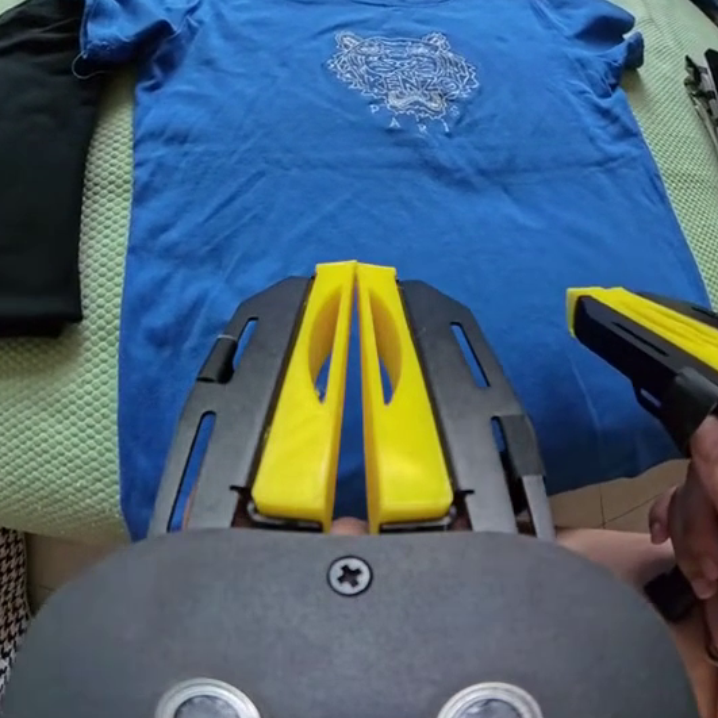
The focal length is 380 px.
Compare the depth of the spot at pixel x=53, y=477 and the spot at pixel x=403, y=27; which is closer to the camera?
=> spot at pixel x=53, y=477
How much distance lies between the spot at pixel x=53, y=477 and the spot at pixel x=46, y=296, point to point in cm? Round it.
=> 12
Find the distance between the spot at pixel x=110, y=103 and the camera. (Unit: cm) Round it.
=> 21
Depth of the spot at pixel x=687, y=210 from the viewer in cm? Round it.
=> 25
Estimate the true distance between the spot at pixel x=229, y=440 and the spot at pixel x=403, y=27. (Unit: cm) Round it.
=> 36
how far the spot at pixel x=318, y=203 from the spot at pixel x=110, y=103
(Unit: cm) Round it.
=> 19
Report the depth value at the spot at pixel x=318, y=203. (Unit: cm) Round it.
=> 22
